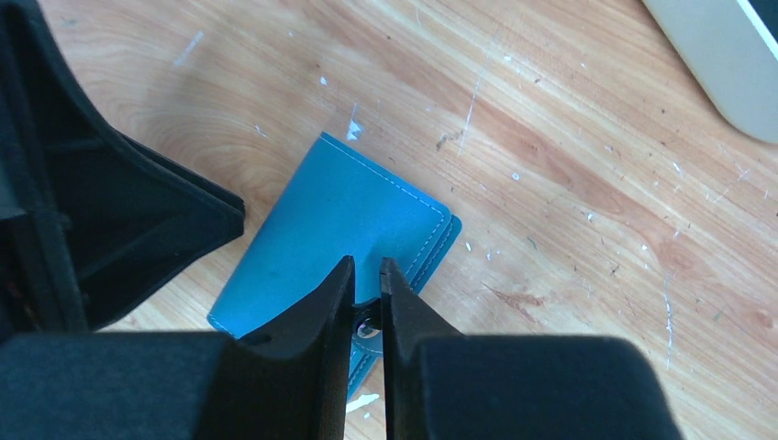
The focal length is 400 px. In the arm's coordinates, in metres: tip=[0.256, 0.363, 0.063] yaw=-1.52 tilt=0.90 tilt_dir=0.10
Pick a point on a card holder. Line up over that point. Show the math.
Card holder: at (339, 220)
Going straight down, the gripper lands at: (379, 260)
Error right in the picture: about -0.016 m
Error up in the picture: about 0.020 m
Picture right, in the arm's axes = (cos(yaw), sin(yaw)) = (cos(-1.52), sin(-1.52)) = (0.051, -0.999)
Picture up, in the arm's axes = (-sin(yaw), cos(yaw)) = (0.999, 0.051)
Move = error right * picture right + error up * picture up = -0.016 * (0.051, -0.999) + 0.020 * (0.999, 0.051) = (0.019, 0.017) m
Target = tip + move = (0.256, 0.363) + (0.019, 0.017) = (0.275, 0.380) m
Distance to move = sqrt(0.019^2 + 0.017^2) = 0.025 m
Lined up already (within 0.02 m)? 0.025 >= 0.02, so no
